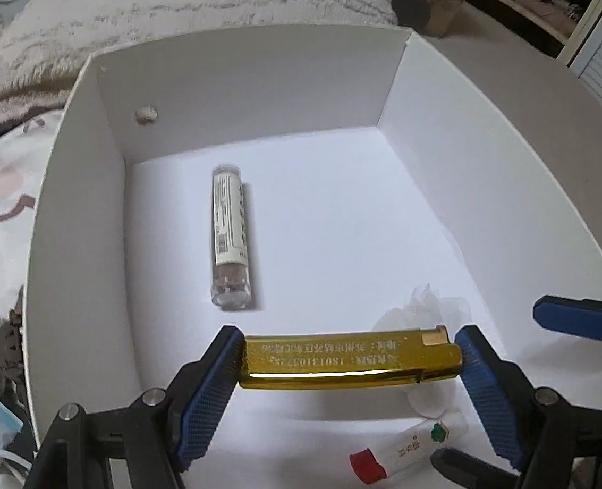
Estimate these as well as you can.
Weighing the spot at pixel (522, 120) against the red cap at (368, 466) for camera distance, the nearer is the red cap at (368, 466).
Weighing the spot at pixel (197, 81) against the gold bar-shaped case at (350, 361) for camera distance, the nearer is the gold bar-shaped case at (350, 361).
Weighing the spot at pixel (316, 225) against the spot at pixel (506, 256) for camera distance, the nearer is the spot at pixel (506, 256).
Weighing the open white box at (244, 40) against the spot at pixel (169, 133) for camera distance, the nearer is the open white box at (244, 40).
